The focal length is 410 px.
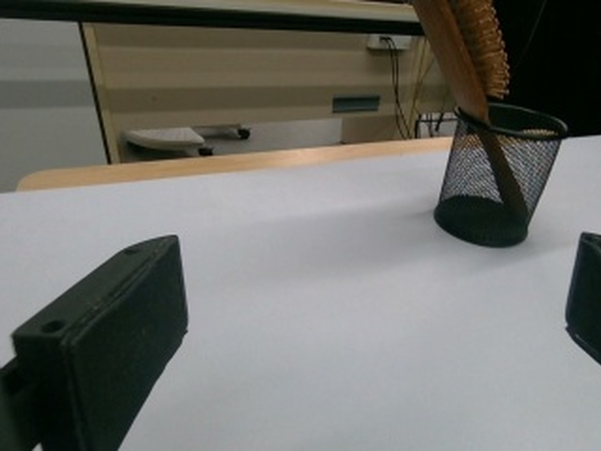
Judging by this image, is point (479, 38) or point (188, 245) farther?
point (188, 245)

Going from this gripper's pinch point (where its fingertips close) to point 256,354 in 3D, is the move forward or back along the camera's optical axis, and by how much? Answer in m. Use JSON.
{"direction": "forward", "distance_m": 0.114}

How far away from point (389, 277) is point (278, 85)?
130.5 cm

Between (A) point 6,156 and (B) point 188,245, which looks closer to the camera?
(B) point 188,245

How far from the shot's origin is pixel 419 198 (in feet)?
1.32

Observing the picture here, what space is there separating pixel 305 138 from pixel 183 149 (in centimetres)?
67.6

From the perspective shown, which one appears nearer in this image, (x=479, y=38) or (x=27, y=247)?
(x=479, y=38)

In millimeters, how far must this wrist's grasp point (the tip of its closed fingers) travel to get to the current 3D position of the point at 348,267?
188

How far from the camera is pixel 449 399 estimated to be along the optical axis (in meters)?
0.20

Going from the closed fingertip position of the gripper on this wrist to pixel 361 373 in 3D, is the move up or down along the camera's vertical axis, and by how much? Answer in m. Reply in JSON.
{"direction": "down", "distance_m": 0.072}

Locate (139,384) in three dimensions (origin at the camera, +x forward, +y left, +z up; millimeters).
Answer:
(76, 29, -29)

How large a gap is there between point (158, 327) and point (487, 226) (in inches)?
11.88

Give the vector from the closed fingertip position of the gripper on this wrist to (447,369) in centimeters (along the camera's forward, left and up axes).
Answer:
(10.9, -6.4, -7.3)

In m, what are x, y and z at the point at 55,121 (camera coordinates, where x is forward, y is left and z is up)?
(1.254, 0.718, 0.307)

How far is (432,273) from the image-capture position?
296 millimetres

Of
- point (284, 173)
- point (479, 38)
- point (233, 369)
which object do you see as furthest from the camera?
point (284, 173)

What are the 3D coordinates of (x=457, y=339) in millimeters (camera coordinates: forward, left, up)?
(241, -96, -69)

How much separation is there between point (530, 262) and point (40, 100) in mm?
1346

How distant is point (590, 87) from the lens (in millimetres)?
1342

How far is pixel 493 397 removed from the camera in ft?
0.68

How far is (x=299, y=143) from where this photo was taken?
7.243 ft

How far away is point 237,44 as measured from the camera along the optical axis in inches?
53.07

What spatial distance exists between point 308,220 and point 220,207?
3.10 inches

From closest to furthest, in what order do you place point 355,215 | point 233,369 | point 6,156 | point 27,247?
point 233,369
point 27,247
point 355,215
point 6,156

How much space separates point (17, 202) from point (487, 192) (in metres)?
0.39

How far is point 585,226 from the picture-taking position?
368 mm

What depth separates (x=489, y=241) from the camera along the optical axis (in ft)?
1.08
